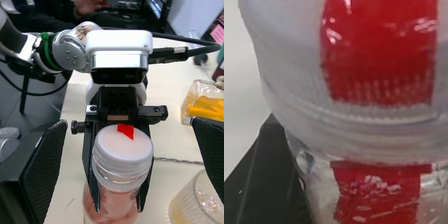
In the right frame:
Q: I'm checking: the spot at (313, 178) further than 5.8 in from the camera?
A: nope
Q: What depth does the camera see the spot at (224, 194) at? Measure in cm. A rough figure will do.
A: 7
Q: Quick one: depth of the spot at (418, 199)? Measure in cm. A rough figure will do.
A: 6
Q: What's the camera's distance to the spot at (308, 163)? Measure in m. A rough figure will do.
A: 0.06
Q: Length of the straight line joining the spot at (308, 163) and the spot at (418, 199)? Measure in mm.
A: 17
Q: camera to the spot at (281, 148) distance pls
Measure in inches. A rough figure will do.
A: 3
